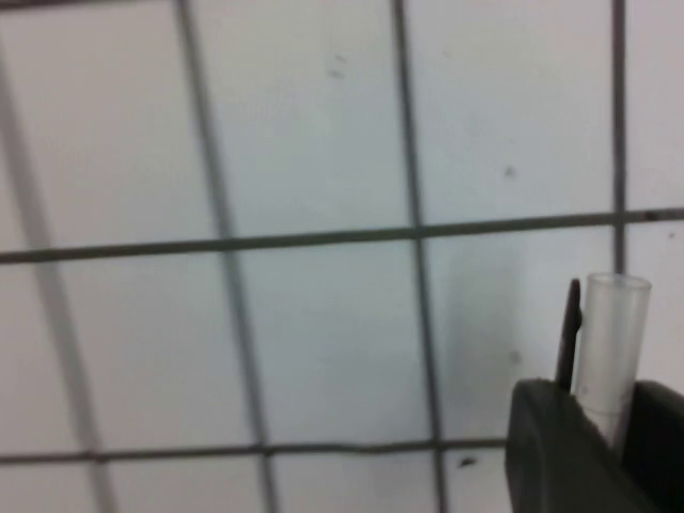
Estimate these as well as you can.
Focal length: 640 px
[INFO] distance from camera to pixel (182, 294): 8 in
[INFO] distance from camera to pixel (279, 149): 7 in
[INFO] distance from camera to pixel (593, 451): 3 in
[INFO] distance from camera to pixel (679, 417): 4 in
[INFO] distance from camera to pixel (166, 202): 8 in
